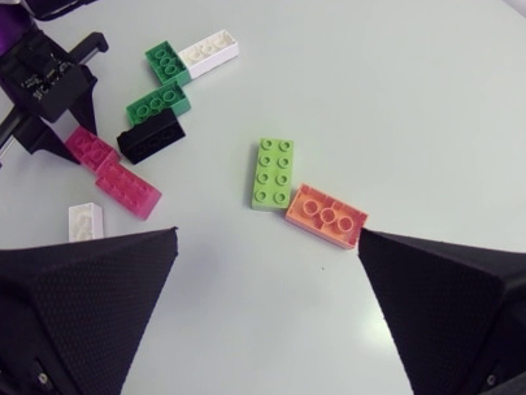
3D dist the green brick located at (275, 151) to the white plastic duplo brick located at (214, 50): 15.0 cm
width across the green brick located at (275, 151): 2.9 cm
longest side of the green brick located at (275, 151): 6.2 cm
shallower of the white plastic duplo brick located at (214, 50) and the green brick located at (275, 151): the green brick
